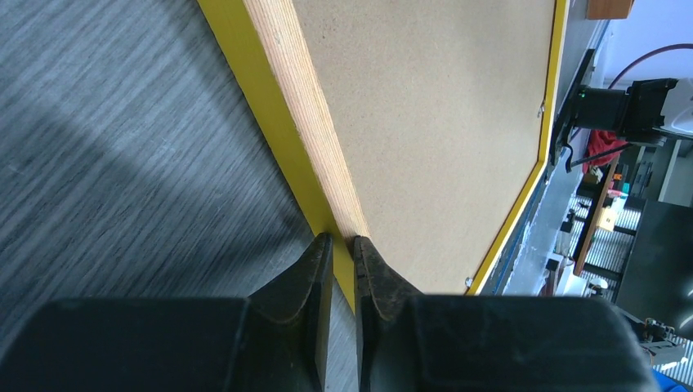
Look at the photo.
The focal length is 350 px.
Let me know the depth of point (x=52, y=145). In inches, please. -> 3.1 in
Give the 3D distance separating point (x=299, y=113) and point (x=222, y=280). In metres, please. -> 0.064 m
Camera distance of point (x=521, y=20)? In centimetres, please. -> 26.4 cm
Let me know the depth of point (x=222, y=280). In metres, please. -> 0.124 m
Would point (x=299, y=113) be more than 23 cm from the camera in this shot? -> No
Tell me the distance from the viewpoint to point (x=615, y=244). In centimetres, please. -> 327.3 cm
